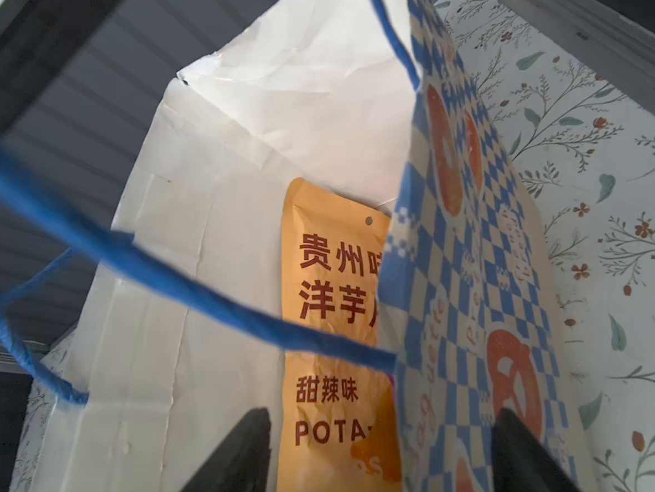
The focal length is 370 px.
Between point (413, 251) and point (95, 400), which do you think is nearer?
point (413, 251)

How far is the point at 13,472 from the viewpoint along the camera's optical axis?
80.0 cm

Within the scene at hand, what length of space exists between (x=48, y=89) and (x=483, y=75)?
58.6 cm

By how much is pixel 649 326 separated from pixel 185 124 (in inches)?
13.96

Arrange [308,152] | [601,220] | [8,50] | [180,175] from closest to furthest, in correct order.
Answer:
[180,175], [308,152], [601,220], [8,50]

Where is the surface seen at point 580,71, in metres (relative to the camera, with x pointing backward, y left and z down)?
(-0.349, -0.268, -0.173)

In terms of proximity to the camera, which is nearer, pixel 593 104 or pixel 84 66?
pixel 593 104

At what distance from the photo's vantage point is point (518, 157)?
0.364m

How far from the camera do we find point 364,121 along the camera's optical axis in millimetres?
237

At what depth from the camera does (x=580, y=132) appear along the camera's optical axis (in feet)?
1.081

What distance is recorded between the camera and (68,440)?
0.185 m

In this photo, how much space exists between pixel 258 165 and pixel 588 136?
31.1 centimetres

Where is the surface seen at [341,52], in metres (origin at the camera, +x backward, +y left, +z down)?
(-0.194, -0.008, -0.097)

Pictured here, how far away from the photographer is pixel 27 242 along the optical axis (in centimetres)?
74.0

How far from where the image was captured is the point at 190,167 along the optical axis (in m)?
0.239

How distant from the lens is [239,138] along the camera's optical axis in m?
0.262

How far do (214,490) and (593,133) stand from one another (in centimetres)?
39.9

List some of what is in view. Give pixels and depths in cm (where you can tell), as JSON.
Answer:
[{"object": "paper bag", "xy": [242, 122], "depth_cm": 26.1}, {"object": "blue cord handles", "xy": [188, 286]}, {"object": "pale-orange pouch", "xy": [328, 295], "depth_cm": 25.5}]
